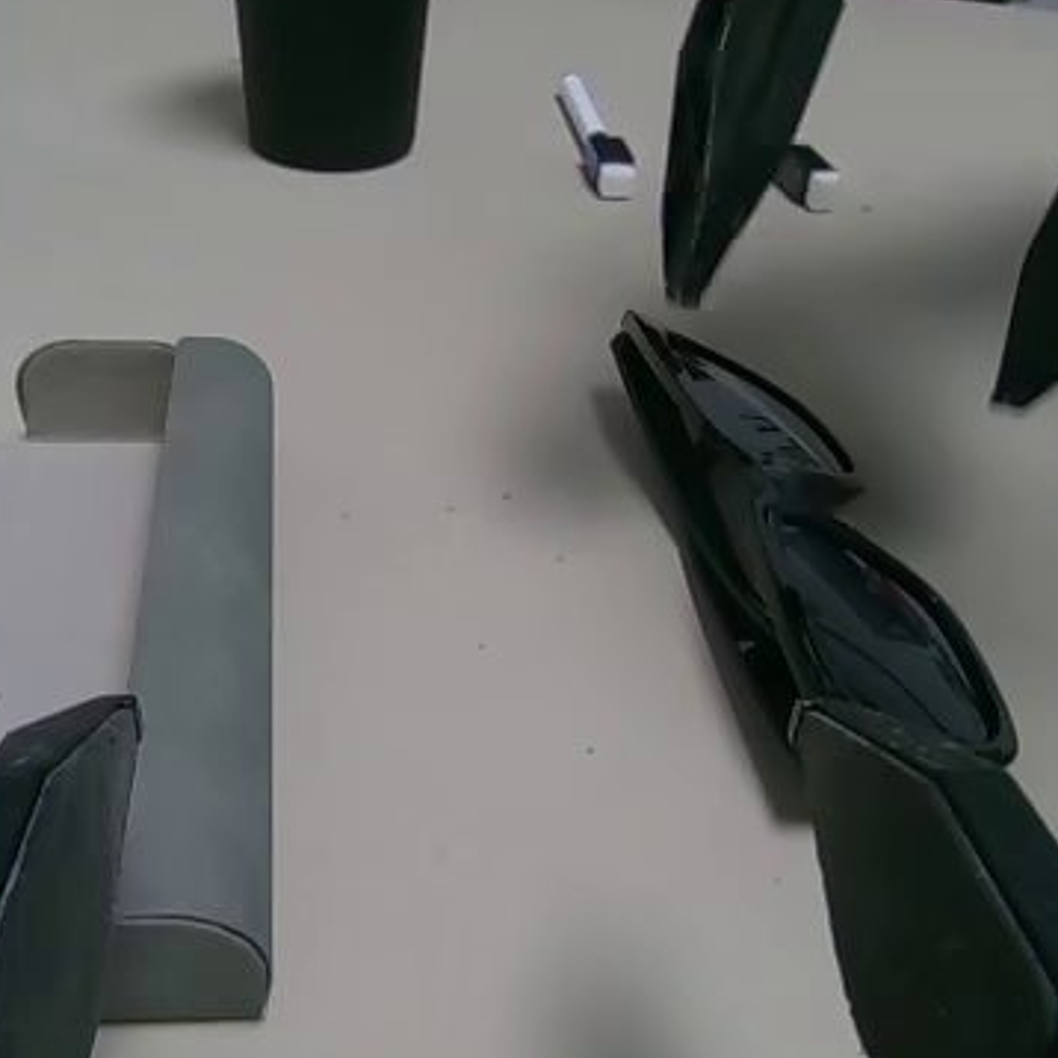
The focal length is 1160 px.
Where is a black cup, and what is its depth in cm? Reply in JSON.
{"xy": [329, 22], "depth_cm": 36.5}
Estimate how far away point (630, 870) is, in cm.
18.2
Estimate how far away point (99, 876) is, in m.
0.109
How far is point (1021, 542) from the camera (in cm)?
24.9
